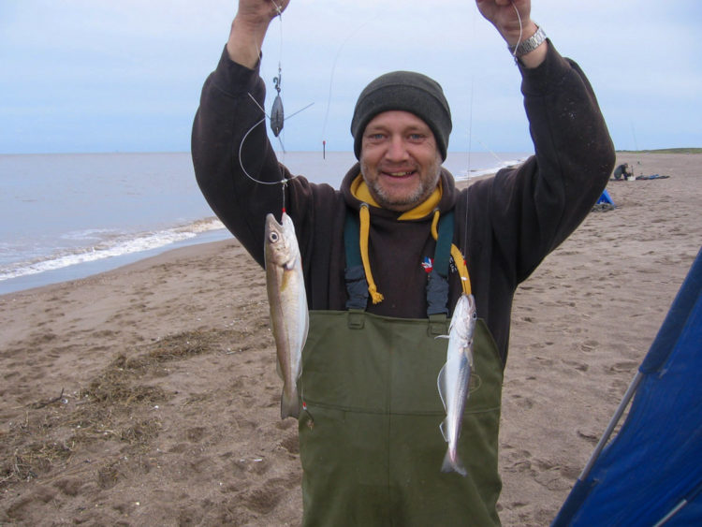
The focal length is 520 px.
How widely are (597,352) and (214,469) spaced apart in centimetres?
431

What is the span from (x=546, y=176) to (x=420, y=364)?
99cm

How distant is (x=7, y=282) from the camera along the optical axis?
41.0 ft

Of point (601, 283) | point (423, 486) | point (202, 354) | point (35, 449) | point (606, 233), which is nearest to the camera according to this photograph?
point (423, 486)

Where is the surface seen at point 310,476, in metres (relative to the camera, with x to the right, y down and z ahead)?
(-0.18, 0.96, 2.35)

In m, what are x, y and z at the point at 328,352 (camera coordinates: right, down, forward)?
(-0.10, 0.39, 2.30)

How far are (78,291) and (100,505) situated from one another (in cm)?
814

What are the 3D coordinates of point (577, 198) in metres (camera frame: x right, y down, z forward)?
(1.00, -0.28, 2.31)

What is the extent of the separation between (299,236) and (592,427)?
3.47m

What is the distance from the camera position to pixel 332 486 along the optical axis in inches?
89.4

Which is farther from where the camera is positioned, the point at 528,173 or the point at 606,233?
the point at 606,233

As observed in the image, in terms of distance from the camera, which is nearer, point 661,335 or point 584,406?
point 661,335

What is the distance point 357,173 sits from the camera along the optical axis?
2.77 metres

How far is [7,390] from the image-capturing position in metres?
5.94

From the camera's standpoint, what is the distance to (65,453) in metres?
4.60

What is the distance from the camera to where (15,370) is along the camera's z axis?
21.7ft

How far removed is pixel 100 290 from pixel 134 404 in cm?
632

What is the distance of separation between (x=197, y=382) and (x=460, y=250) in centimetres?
439

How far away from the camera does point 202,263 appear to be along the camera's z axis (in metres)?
13.3

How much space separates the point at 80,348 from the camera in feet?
23.9

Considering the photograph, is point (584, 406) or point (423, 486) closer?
point (423, 486)

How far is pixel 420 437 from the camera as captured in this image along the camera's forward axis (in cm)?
220

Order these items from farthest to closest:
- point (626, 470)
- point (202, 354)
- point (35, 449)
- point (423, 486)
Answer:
point (202, 354), point (35, 449), point (626, 470), point (423, 486)
